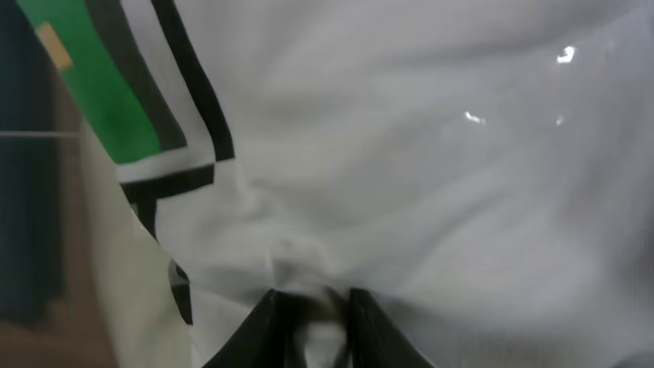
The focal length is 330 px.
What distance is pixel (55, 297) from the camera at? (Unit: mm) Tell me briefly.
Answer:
About 229 mm from the camera.
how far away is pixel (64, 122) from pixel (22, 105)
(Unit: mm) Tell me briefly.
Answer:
Just about 31 mm.
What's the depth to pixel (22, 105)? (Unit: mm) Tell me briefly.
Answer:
Around 222 mm.
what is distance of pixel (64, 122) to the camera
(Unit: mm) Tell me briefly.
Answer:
Pixel (64, 122) sits about 221 mm away.
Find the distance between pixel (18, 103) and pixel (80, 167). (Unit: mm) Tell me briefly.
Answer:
That's roughly 61 mm.
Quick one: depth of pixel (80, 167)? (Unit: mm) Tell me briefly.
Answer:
That's 220 mm.
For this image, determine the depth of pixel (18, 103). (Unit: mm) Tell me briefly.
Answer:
I'd estimate 222 mm.
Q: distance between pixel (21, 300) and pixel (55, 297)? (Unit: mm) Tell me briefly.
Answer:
I'd say 29 mm.
